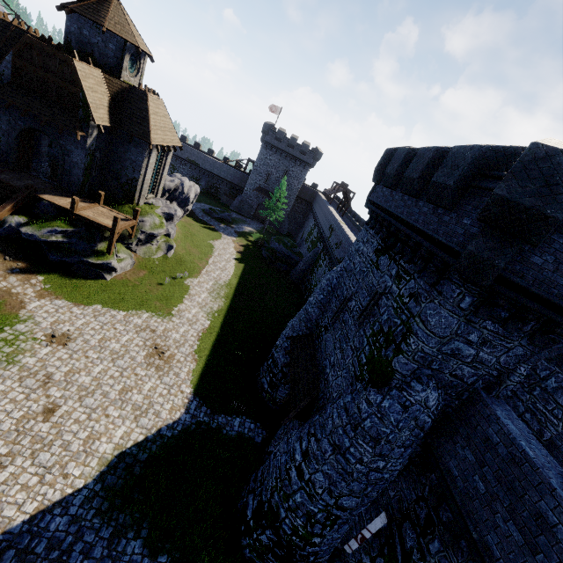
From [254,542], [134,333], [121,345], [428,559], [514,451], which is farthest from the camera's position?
[134,333]

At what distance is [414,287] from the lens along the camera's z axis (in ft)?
31.3

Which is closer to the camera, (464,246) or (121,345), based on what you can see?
(464,246)

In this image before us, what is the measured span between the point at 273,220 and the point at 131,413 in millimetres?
39747

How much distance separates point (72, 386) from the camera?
14023 millimetres

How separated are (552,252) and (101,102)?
2768 cm

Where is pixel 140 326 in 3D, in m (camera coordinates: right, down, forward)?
(-9.67, 3.10, 19.28)

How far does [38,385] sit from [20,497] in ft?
15.9

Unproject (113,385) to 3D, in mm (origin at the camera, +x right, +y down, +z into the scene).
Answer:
(-8925, 5552, 14992)

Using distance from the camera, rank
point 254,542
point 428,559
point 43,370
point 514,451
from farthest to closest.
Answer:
1. point 43,370
2. point 254,542
3. point 428,559
4. point 514,451

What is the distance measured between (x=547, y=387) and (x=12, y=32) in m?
39.7

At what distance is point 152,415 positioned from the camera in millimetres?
14711

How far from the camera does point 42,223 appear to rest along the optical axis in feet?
62.9

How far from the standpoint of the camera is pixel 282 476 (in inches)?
440

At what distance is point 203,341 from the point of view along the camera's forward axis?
20828mm

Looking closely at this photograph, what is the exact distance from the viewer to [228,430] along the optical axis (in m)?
16.1

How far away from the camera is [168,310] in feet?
72.3

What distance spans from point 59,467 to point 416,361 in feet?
46.4

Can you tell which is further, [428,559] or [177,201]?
[177,201]

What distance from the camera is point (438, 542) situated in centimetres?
867

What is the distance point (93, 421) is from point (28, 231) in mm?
13527

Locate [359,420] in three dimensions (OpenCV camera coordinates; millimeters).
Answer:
(2593, 4614, 9375)

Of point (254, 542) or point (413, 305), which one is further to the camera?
point (254, 542)
